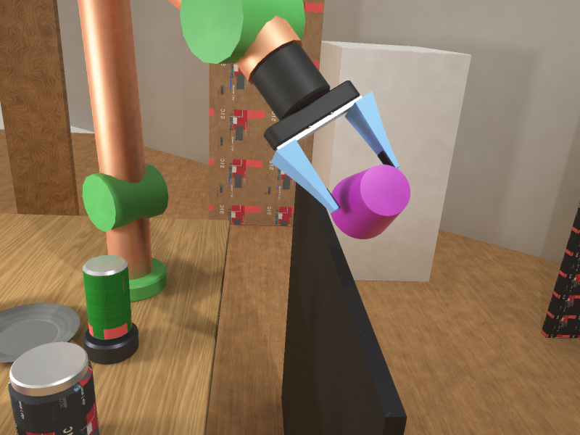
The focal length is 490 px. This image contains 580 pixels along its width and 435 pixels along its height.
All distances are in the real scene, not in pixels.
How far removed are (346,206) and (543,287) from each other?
2.254 m

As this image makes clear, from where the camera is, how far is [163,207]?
950 millimetres

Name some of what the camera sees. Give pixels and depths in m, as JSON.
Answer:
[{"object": "plate", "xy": [35, 328], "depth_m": 0.843}, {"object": "jar", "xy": [54, 391], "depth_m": 0.536}, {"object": "can", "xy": [111, 347], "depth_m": 0.761}]

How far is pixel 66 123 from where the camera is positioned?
2541 millimetres

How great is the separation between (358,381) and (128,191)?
21.60 inches

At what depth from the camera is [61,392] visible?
54.2cm

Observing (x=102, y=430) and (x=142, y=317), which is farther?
(x=142, y=317)

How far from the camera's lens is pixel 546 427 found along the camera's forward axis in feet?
5.135

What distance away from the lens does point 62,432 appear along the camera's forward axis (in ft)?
1.821

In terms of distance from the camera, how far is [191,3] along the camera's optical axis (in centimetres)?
58.5

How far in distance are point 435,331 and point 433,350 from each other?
0.138 meters

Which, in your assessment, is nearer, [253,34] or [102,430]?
[253,34]

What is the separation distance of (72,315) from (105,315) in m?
0.153

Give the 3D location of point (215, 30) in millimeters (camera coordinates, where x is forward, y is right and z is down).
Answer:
(572, -87, -219)

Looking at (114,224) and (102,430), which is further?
(114,224)

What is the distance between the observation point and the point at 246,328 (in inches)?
77.70

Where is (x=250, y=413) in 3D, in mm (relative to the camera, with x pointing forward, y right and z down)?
(1544, -125, 621)

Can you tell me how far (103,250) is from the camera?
3.749 ft
